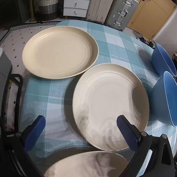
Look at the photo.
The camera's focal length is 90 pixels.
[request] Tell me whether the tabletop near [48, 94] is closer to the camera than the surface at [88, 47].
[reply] yes
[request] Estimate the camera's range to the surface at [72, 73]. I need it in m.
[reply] around 0.181 metres
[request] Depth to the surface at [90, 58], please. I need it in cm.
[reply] around 20.4 centimetres
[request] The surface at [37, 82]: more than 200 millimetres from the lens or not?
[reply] no
